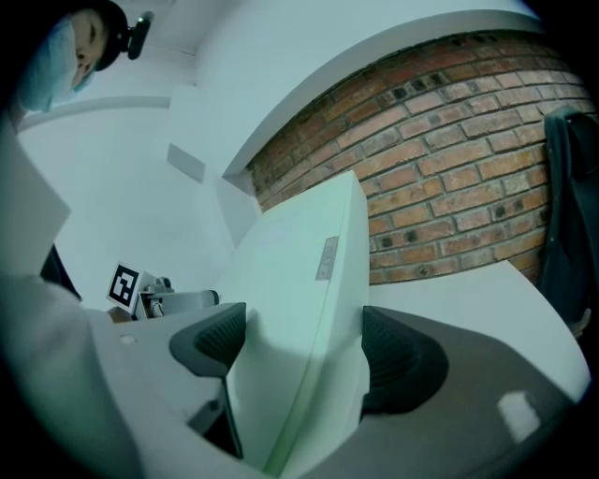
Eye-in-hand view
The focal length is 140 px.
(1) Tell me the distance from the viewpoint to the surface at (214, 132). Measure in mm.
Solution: 457 mm.
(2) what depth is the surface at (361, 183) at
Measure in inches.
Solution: 15.9 in.
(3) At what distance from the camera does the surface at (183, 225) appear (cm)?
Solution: 55.4 cm.
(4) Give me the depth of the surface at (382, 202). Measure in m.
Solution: 0.385 m.
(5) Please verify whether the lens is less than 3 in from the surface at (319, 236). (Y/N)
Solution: N.
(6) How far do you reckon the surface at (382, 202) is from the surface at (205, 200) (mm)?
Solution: 802 mm.
